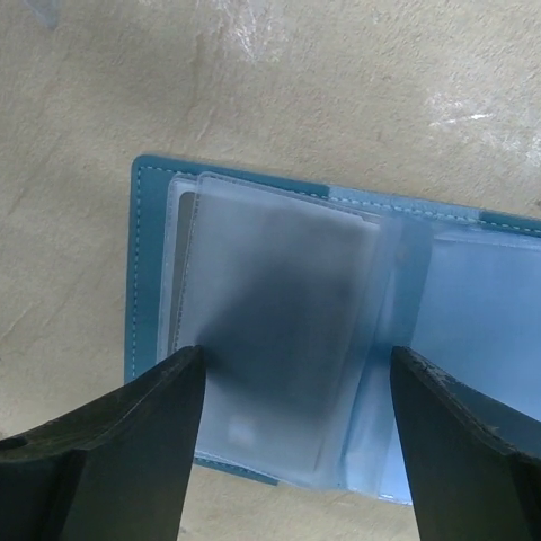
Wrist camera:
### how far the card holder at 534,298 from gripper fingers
Approximately 7.0 centimetres

